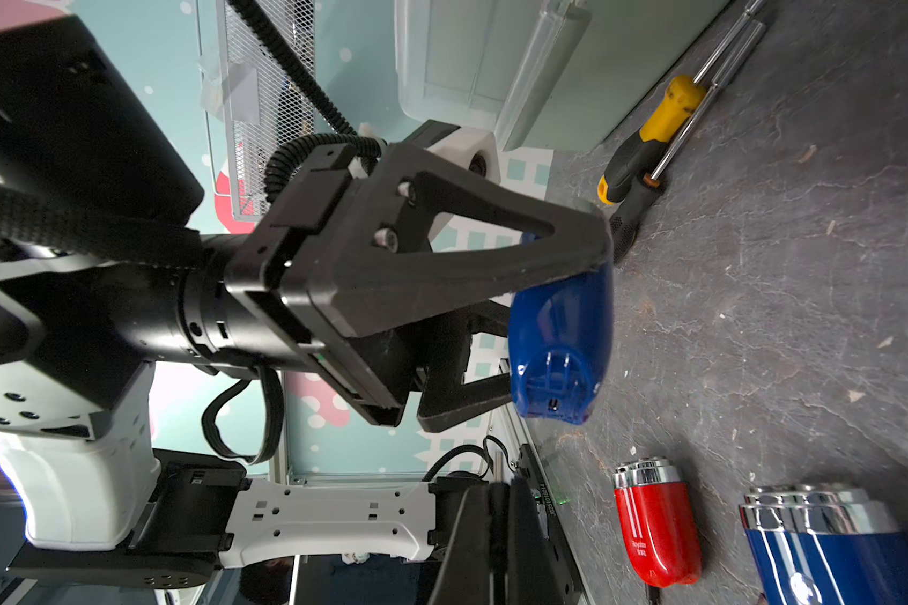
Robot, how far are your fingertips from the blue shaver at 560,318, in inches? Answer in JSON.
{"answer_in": 2.1}
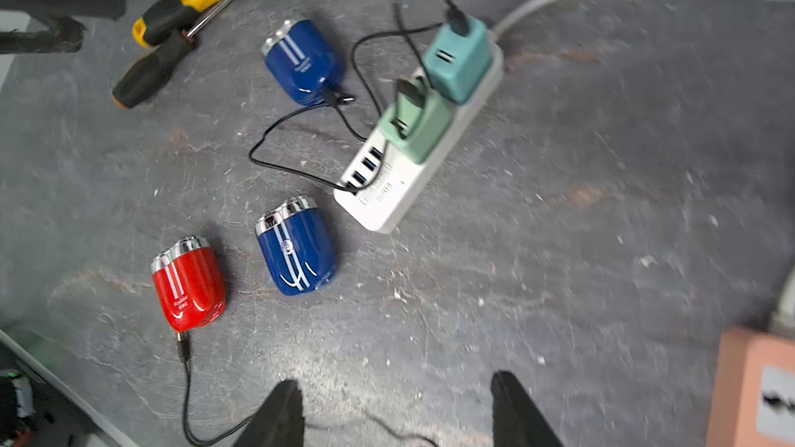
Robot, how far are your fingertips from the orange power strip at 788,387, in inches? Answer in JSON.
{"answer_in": 9.8}
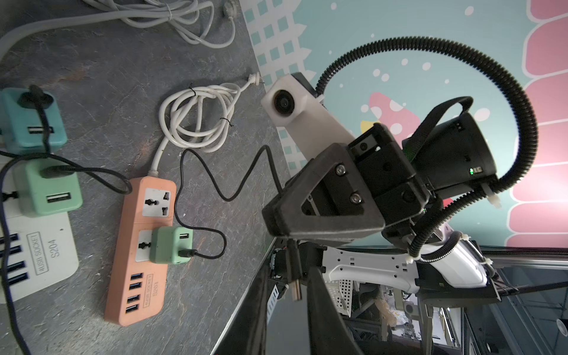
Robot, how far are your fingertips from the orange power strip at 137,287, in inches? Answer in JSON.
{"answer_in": 9.2}
